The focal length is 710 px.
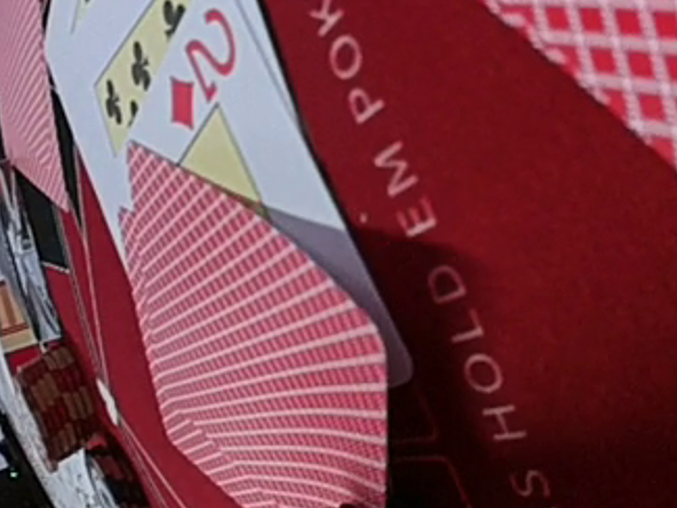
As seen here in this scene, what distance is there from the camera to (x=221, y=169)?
109 mm

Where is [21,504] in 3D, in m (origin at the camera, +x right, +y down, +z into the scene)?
(-0.298, 0.243, 0.605)

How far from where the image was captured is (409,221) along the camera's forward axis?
7.8 cm

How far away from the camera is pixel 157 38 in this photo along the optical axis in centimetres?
11.5

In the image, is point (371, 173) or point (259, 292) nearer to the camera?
point (371, 173)

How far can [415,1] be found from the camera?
0.220 feet

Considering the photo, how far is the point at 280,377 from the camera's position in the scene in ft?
0.365

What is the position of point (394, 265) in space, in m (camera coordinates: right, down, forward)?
(0.006, 0.001, 0.082)

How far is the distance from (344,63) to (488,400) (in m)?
0.041

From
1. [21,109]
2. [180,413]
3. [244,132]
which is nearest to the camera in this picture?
[244,132]

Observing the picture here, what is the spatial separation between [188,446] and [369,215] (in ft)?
0.339

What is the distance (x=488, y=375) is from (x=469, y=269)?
0.012m

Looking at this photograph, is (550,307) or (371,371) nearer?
(550,307)

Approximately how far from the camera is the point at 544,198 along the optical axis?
0.204 ft

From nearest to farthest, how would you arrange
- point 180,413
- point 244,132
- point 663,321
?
point 663,321 < point 244,132 < point 180,413

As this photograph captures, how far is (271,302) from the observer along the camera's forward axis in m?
0.105

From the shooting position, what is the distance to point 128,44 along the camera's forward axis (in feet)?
0.417

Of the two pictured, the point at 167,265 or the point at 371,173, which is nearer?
the point at 371,173

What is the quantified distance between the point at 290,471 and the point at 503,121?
0.079 m

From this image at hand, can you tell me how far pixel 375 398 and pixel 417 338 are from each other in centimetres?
1.1

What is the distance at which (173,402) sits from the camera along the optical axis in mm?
163

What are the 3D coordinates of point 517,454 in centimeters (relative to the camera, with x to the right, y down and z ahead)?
(2.0, 2.3, 7.5)

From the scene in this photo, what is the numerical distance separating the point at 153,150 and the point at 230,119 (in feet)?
0.108
